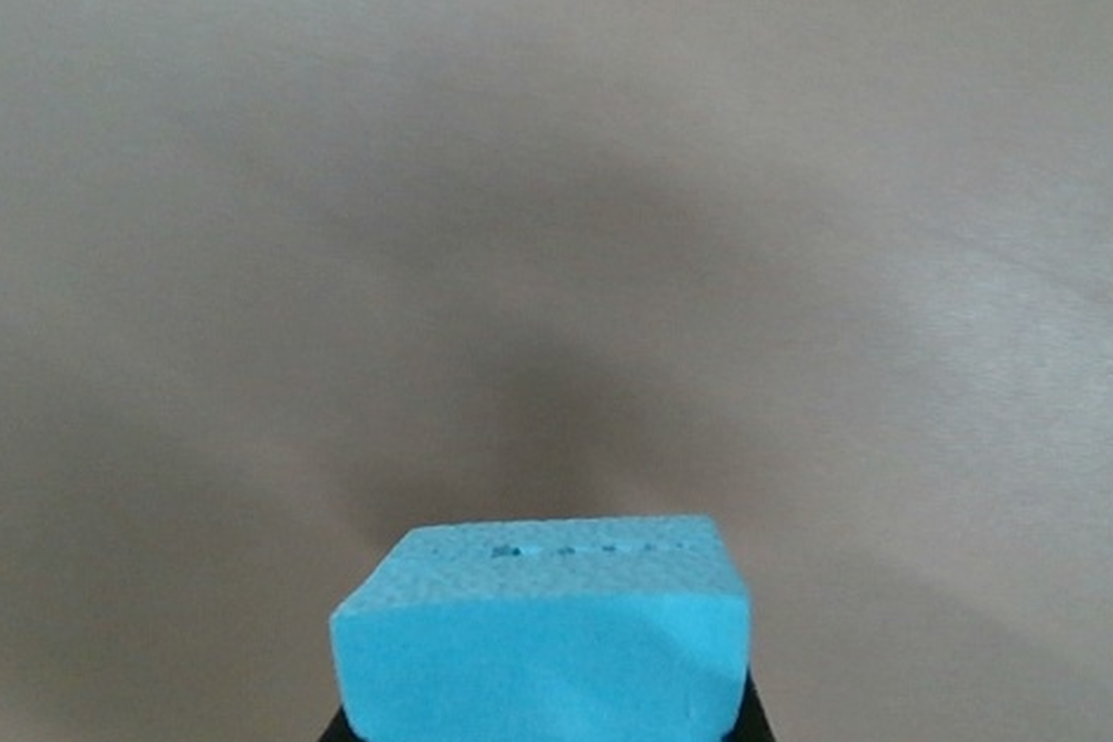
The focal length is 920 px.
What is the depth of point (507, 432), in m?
0.272
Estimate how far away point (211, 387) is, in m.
0.287
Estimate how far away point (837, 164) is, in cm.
24.7
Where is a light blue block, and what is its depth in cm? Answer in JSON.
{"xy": [543, 676], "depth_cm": 12.5}
